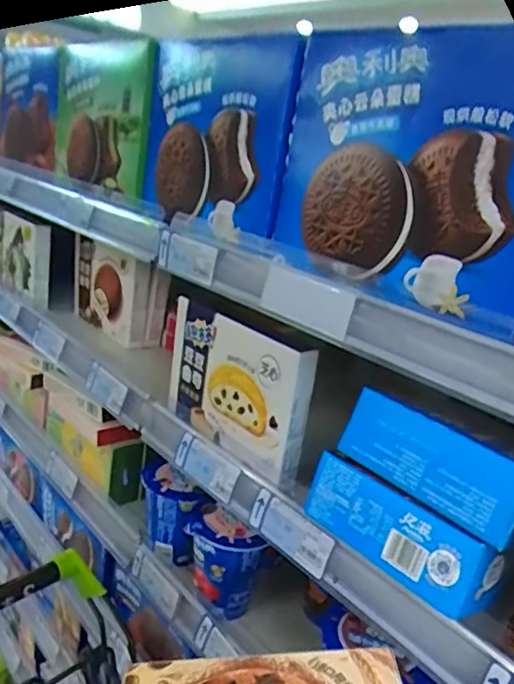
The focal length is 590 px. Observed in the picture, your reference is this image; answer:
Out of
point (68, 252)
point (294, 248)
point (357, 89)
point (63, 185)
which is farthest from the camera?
point (68, 252)

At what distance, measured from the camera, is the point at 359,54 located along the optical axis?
0.431 meters

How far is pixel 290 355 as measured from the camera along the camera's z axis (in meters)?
0.523

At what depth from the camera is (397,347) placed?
1.374 ft

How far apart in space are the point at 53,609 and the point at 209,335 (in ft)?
2.357

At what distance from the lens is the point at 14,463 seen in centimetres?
116.8

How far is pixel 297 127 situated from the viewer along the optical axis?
1.600ft

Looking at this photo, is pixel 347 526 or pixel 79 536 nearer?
pixel 347 526

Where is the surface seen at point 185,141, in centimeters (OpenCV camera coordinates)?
(-7.4, -20.8, 60.8)

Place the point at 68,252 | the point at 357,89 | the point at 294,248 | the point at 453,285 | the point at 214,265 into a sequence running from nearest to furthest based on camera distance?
the point at 453,285 → the point at 357,89 → the point at 294,248 → the point at 214,265 → the point at 68,252

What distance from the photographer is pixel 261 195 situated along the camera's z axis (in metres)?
0.520

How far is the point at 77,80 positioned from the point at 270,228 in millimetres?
442

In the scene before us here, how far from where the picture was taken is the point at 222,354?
0.593 m

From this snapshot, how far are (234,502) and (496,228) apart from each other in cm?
35.0

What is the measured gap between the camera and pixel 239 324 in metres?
0.576

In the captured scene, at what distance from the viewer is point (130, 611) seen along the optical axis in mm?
851

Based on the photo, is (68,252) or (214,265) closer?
(214,265)

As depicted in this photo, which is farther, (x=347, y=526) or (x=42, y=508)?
(x=42, y=508)

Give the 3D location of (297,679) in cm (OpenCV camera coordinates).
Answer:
(2.3, 19.3, 33.5)

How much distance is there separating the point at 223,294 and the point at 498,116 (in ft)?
0.919

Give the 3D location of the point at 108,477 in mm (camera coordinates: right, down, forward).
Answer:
(-215, 196, 844)

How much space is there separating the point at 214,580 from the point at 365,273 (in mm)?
391

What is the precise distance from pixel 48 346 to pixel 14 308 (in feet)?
0.499
